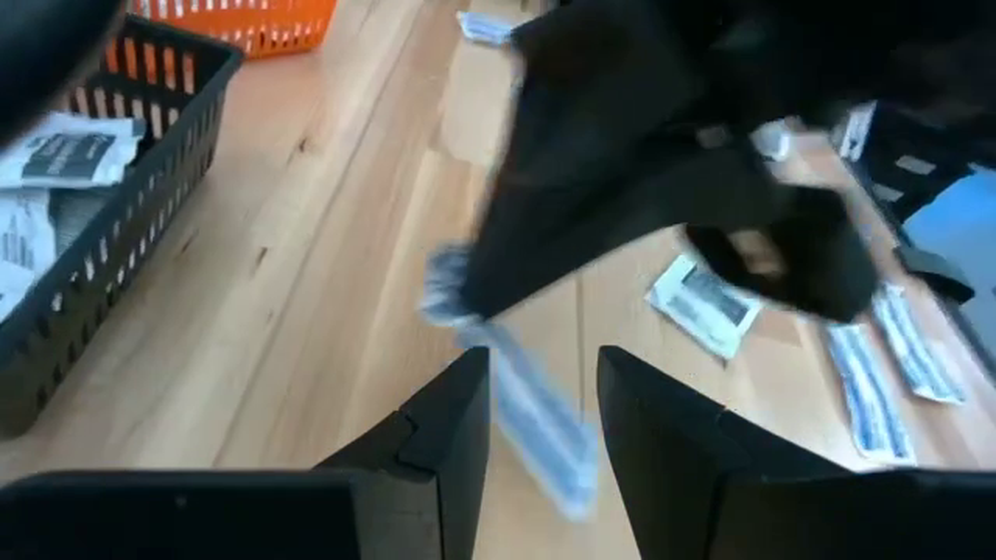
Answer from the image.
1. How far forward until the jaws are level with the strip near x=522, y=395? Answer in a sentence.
The fingertips would draw even with the strip near x=522, y=395 after a forward move of 2.2 cm.
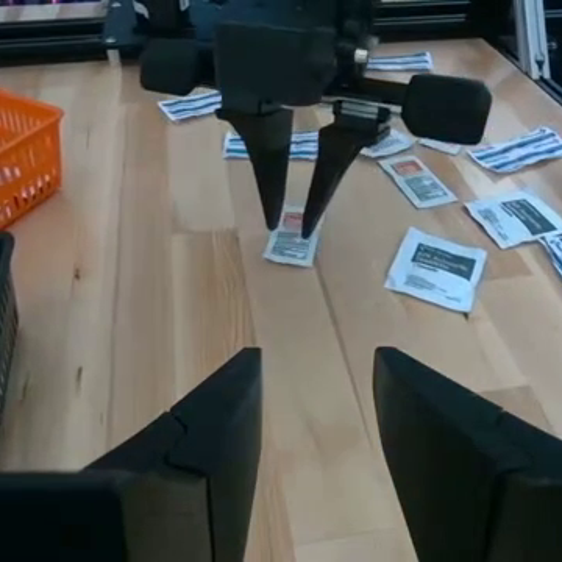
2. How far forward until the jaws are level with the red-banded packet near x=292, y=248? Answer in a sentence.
The fingertips would draw even with the red-banded packet near x=292, y=248 after a forward move of 22.4 cm.
